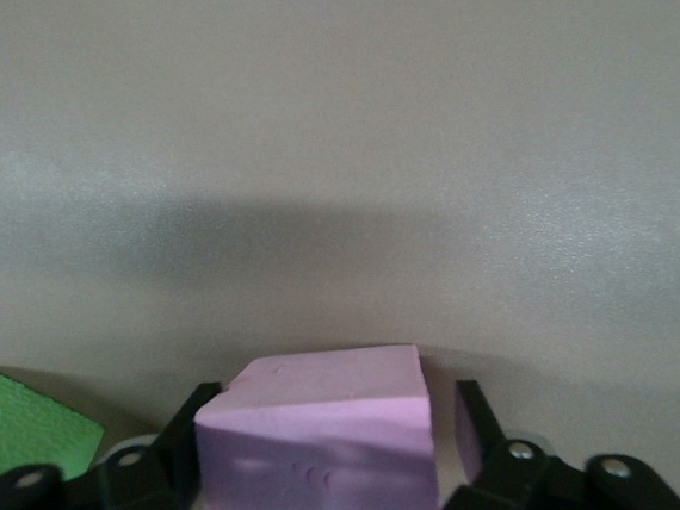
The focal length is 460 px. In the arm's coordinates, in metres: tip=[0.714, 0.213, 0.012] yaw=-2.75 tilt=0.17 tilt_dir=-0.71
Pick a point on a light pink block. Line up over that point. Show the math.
Light pink block: at (310, 431)
Spot straight below the gripper: (339, 393)
Gap right in the picture ≈ -0.001 m
Gap up in the picture ≈ 0.005 m, ignoring height (the point only appears below the landing spot because of the viewpoint)
Picture right, in the arm's axes = (cos(yaw), sin(yaw)) = (cos(-2.75), sin(-2.75)) = (-0.924, -0.382)
Picture up, in the arm's axes = (-sin(yaw), cos(yaw)) = (0.382, -0.924)
Move = gap right × picture right + gap up × picture up = -0.001 × (-0.924, -0.382) + 0.005 × (0.382, -0.924) = (0.003, -0.004) m
New position = tip + move = (0.714, 0.213) + (0.003, -0.004) = (0.717, 0.209) m
Distance to move = √(0.003² + (-0.004)²) = 0.005 m
Already lined up (within 0.02 m)? 0.005 < 0.02, so yes
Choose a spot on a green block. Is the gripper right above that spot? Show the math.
Green block: at (31, 429)
Spot straight below the gripper: (339, 393)
Gap right in the picture ≈ -0.112 m
Gap up in the picture ≈ -0.012 m
Picture right, in the arm's axes = (cos(yaw), sin(yaw)) = (cos(-2.75), sin(-2.75)) = (-0.924, -0.382)
Picture up, in the arm's axes = (-sin(yaw), cos(yaw)) = (0.382, -0.924)
Move = gap right × picture right + gap up × picture up = -0.112 × (-0.924, -0.382) + (-0.012) × (0.382, -0.924) = (0.099, 0.054) m
New position = tip + move = (0.714, 0.213) + (0.099, 0.054) = (0.813, 0.267) m
Distance to move = √(0.099² + 0.054²) = 0.113 m
Lined up (within 0.02 m)? 0.113 ≥ 0.02, so no
